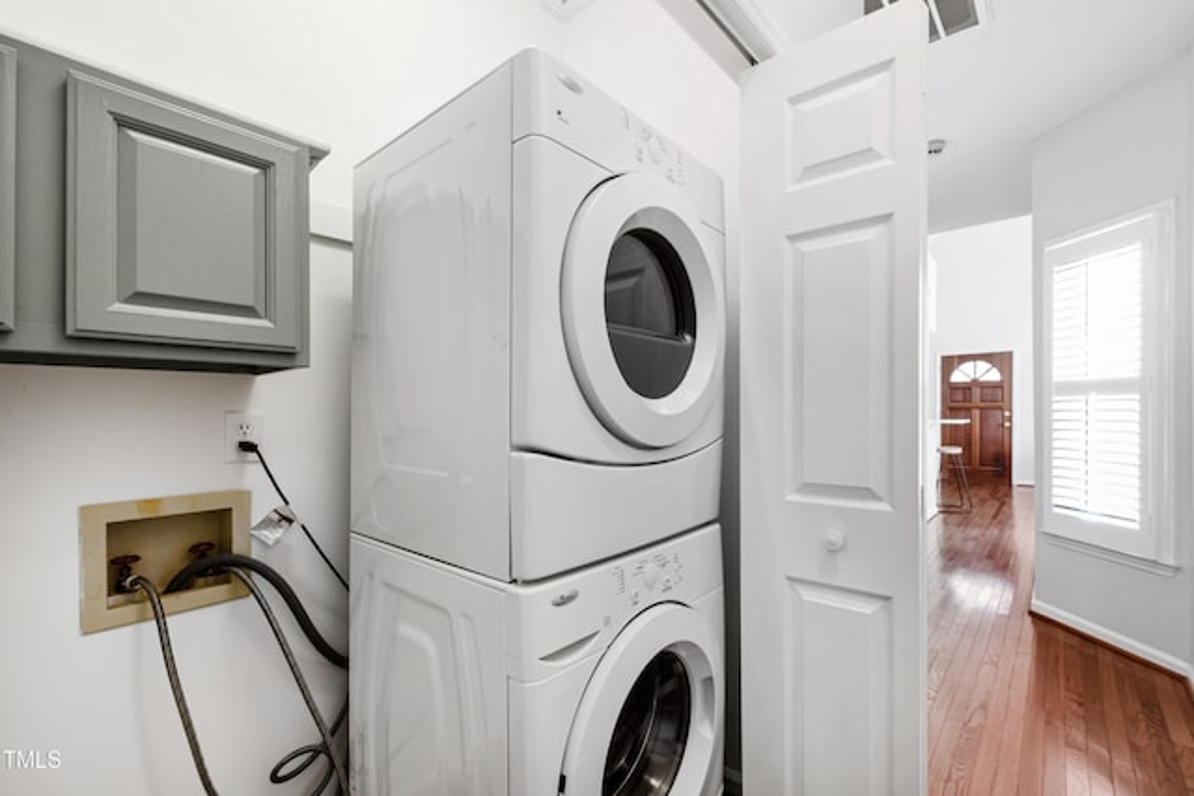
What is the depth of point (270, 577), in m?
1.148
